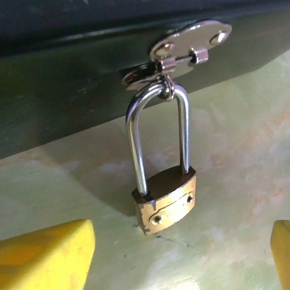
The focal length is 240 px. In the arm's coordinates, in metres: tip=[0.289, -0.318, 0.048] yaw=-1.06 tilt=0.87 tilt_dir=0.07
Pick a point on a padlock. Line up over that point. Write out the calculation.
Padlock: at (166, 206)
Where the gripper would land: (168, 215)
Offset right in the picture ≈ -0.002 m
Offset up in the picture ≈ 0.003 m
Picture right, in the arm's axes = (cos(yaw), sin(yaw)) = (cos(-1.06), sin(-1.06)) = (0.489, -0.872)
Picture up, in the arm's axes = (-sin(yaw), cos(yaw)) = (0.872, 0.489)
Move = offset right × picture right + offset up × picture up = -0.002 × (0.489, -0.872) + 0.003 × (0.872, 0.489) = (0.002, 0.003) m
Goal = tip + move = (0.289, -0.318) + (0.002, 0.003) = (0.291, -0.315) m
Distance to move = √(0.002² + 0.003²) = 0.004 m
Lined up already (within 0.02 m)? 0.004 < 0.02, so yes
